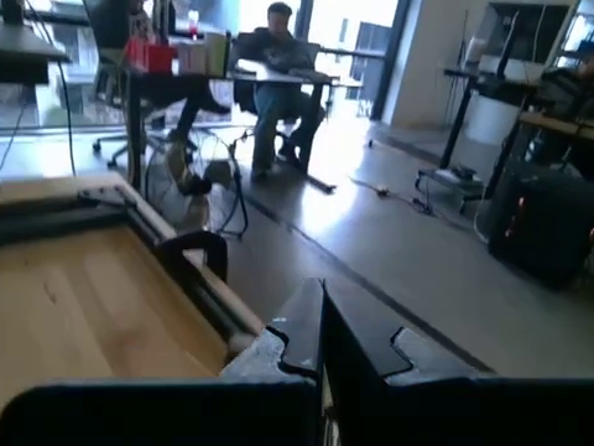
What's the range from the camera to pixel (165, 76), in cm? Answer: 219.9 centimeters.
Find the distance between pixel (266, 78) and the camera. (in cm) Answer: 238.9 centimeters.
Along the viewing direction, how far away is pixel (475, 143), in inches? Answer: 178.0 inches.
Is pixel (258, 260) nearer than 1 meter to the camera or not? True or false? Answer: False.
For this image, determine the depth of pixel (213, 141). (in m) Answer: 3.170 meters.
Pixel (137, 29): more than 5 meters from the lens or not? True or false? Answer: False.
